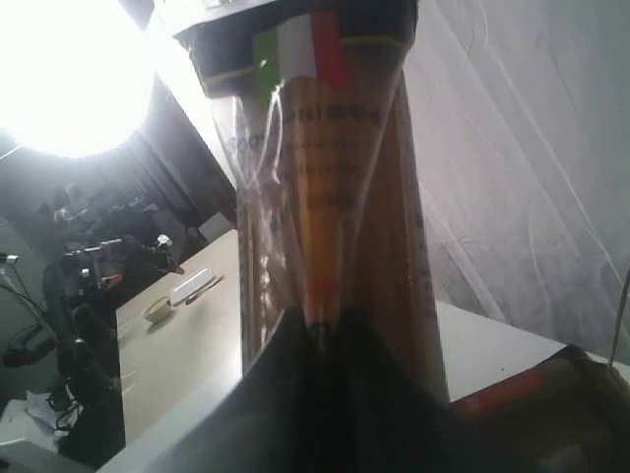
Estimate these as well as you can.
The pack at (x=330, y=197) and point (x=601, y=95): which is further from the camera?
Point (x=601, y=95) sits farther back.

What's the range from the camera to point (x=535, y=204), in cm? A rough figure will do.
That's 71cm.

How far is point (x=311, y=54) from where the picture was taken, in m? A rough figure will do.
Depth: 0.12m.

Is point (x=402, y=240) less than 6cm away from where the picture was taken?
no

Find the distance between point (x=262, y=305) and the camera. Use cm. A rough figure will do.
About 12cm from the camera.

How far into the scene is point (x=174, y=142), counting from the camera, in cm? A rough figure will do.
Depth: 315cm.

